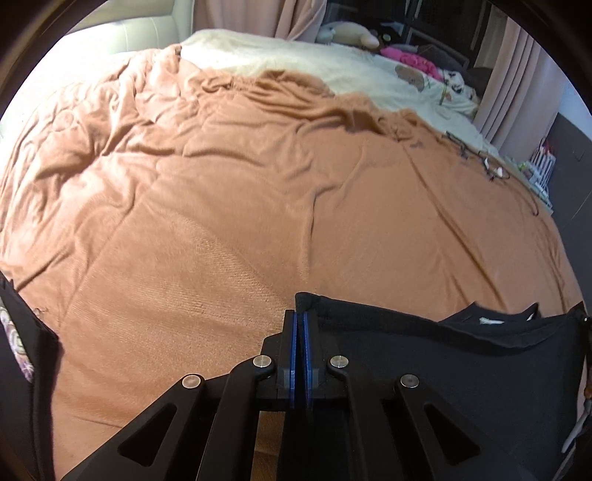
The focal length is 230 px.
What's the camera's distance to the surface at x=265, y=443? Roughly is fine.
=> The camera is 11 centimeters from the surface at x=265, y=443.
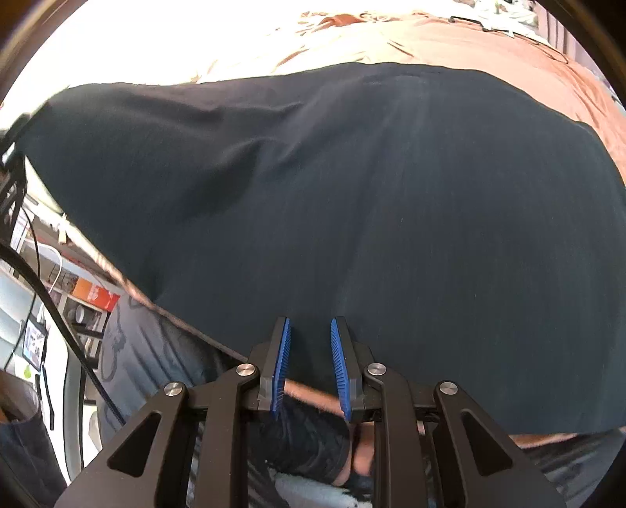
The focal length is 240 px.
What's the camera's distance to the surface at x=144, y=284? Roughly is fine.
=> The camera is 13 centimeters from the surface at x=144, y=284.
